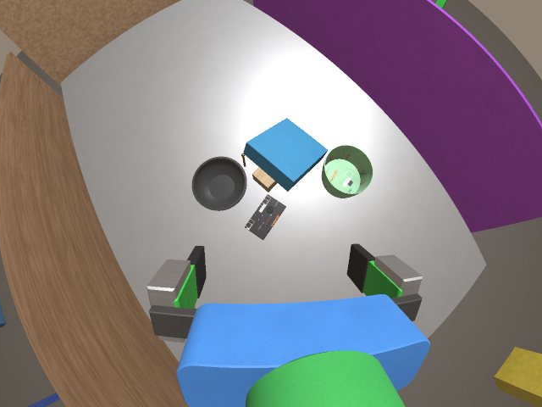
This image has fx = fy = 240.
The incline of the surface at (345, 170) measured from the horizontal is 0°.
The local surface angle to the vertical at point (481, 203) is 0°.
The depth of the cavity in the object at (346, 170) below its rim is 0.060 m.
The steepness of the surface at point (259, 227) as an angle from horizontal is 0°.
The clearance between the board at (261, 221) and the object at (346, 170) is 0.094 m.
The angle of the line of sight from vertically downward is 12°.
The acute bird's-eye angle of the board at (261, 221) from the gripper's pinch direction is 55°.
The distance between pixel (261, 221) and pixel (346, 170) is 0.225 m.
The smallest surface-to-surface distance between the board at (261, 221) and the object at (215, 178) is 0.038 m.
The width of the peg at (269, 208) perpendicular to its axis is 0.014 m.
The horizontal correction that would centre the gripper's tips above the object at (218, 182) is 0.190 m.
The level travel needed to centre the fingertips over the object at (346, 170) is 0.230 m.
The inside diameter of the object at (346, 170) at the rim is 0.102 m.
